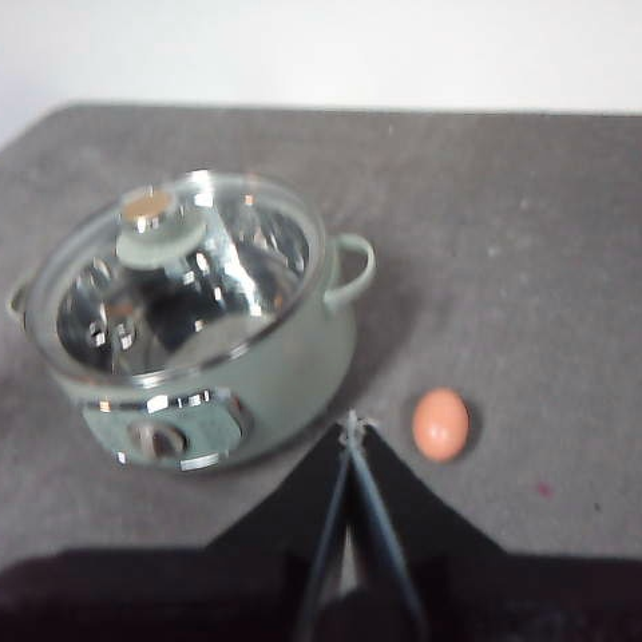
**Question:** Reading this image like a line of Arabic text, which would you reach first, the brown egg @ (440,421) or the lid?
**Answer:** the brown egg

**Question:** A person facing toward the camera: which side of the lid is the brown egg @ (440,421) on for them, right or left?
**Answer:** left

